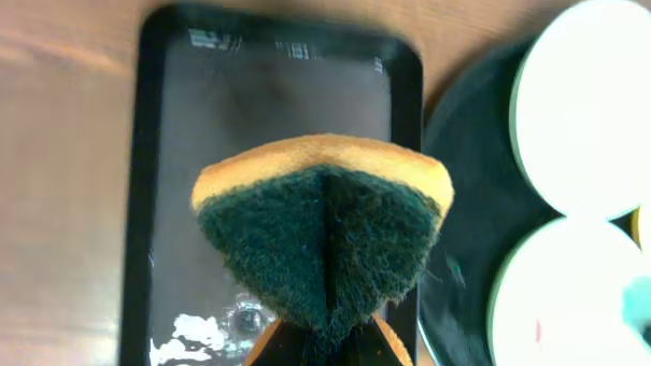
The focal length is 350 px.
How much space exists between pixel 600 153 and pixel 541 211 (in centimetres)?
8.5

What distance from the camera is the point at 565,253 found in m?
0.32

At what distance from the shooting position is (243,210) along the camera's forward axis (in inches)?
2.92

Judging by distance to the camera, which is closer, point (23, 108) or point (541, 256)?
point (23, 108)

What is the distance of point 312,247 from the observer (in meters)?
0.08

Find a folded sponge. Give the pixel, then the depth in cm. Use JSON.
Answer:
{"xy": [321, 223], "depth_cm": 7.7}

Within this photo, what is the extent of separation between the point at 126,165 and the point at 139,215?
0.144 feet

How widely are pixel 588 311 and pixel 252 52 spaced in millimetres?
376

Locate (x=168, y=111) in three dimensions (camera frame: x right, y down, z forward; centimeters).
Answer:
(-11.0, -5.0, 24.5)

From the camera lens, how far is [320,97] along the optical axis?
0.897 ft

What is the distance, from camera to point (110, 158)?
23.7 centimetres

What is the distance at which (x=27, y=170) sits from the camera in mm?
225

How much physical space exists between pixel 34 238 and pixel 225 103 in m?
0.15

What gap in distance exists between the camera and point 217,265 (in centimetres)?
24.8

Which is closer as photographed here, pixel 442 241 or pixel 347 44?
pixel 347 44

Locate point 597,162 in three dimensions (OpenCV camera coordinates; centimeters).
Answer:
(26.0, -2.0, 32.8)

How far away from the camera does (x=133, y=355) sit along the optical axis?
0.699 ft

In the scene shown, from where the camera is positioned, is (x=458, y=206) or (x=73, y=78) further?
(x=458, y=206)
